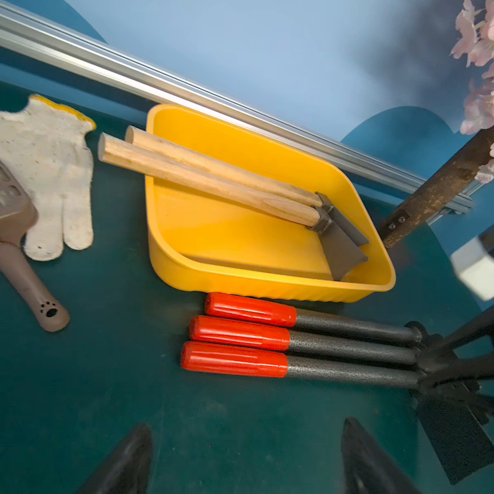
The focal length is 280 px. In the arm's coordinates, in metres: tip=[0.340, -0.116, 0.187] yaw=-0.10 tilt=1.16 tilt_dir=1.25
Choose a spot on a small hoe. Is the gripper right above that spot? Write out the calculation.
Small hoe: at (348, 372)
Going straight down, the gripper lands at: (148, 462)
Offset right in the image ~ 0.210 m
Offset up in the image ~ 0.086 m
Image right, in the arm's axes = (cos(yaw), sin(yaw)) = (cos(-0.10), sin(-0.10)) = (0.995, -0.100)
Image up, in the arm's axes = (-sin(yaw), cos(yaw)) = (0.100, 0.995)
Move = offset right * image right + offset up * image up = 0.210 * (0.995, -0.100) + 0.086 * (0.100, 0.995) = (0.218, 0.065) m
New position = tip + move = (0.340, -0.116) + (0.218, 0.065) = (0.558, -0.051) m
Length of the move = sqrt(0.218**2 + 0.065**2) = 0.227 m
Lined up (within 0.02 m)? 0.227 >= 0.02, so no
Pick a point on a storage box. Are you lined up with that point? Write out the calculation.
Storage box: at (266, 282)
Going straight down, the gripper lands at: (148, 462)
Offset right in the image ~ 0.083 m
Offset up in the image ~ 0.150 m
Image right, in the arm's axes = (cos(yaw), sin(yaw)) = (cos(-0.10), sin(-0.10)) = (0.995, -0.100)
Image up, in the arm's axes = (-sin(yaw), cos(yaw)) = (0.100, 0.995)
Move = offset right * image right + offset up * image up = 0.083 * (0.995, -0.100) + 0.150 * (0.100, 0.995) = (0.098, 0.141) m
New position = tip + move = (0.340, -0.116) + (0.098, 0.141) = (0.438, 0.025) m
Length of the move = sqrt(0.098**2 + 0.141**2) = 0.172 m
Lined up (within 0.02 m)? 0.172 >= 0.02, so no
